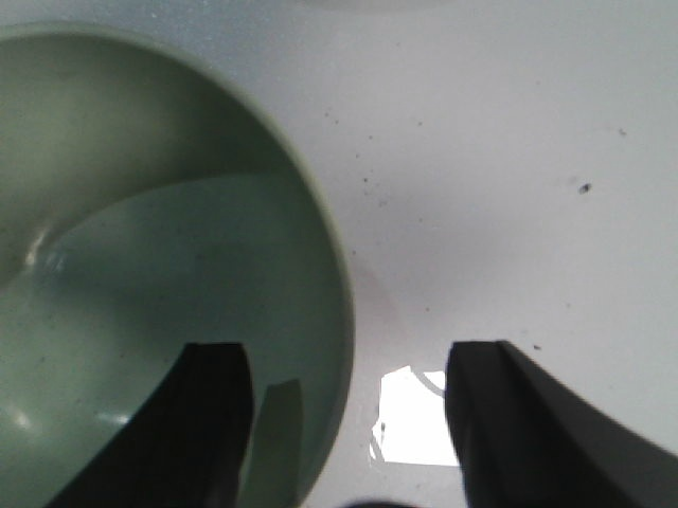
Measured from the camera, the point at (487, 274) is 18 cm away.
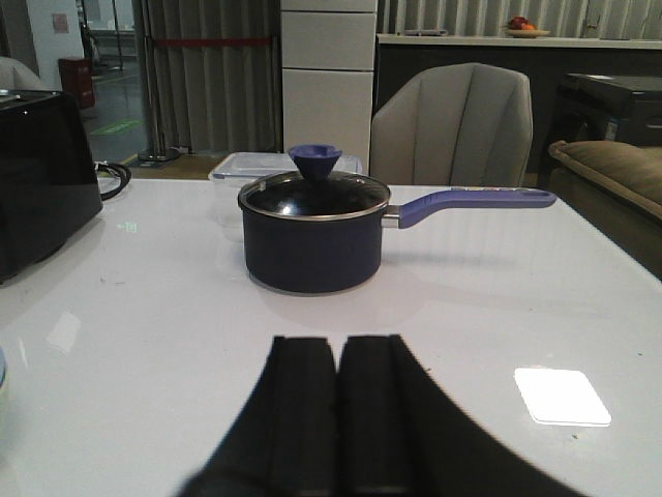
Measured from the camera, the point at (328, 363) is 11 cm away.
